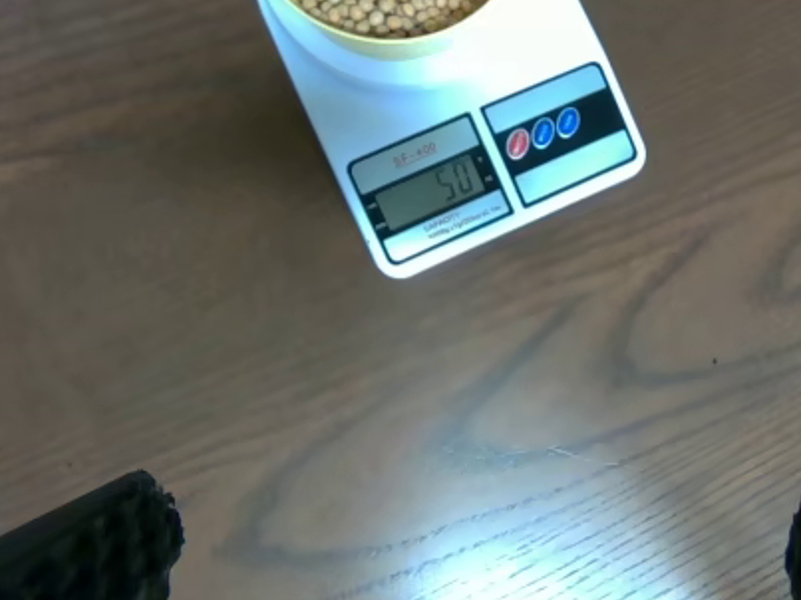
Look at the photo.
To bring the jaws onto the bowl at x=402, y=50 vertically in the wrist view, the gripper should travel 0.044 m up.
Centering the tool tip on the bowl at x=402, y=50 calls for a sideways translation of 0.038 m to the left.
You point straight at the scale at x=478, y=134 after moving 0.006 m to the left and 0.001 m up.
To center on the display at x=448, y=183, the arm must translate left.
